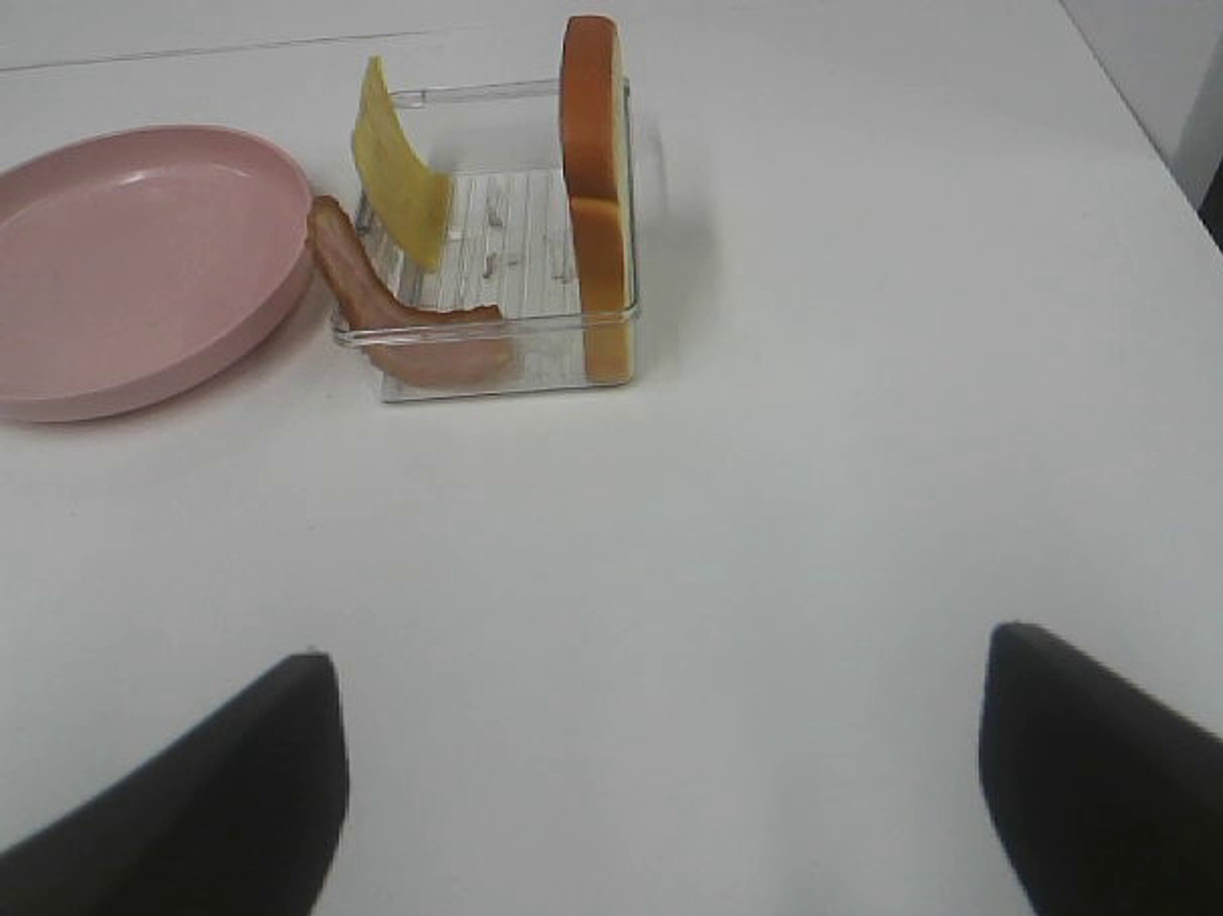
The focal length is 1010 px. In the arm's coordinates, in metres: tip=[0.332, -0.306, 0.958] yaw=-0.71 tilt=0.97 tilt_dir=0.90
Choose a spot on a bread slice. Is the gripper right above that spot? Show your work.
Bread slice: pixel (594, 126)
Spot straight below the gripper: below the image
Error right in the image ≈ -0.021 m
Error up in the image ≈ 0.272 m
Image right, in the arm's axes = (cos(yaw), sin(yaw)) = (cos(-0.71), sin(-0.71)) = (0.758, -0.652)
Image up, in the arm's axes = (-sin(yaw), cos(yaw)) = (0.652, 0.758)
Move = error right × image right + error up × image up = -0.021 × (0.758, -0.652) + 0.272 × (0.652, 0.758) = (0.161, 0.220) m
Target = tip + move = (0.332, -0.306) + (0.161, 0.220) = (0.493, -0.086) m
Distance to move = √(0.161² + 0.220²) = 0.273 m
Lined up (within 0.02 m)? 0.273 ≥ 0.02, so no
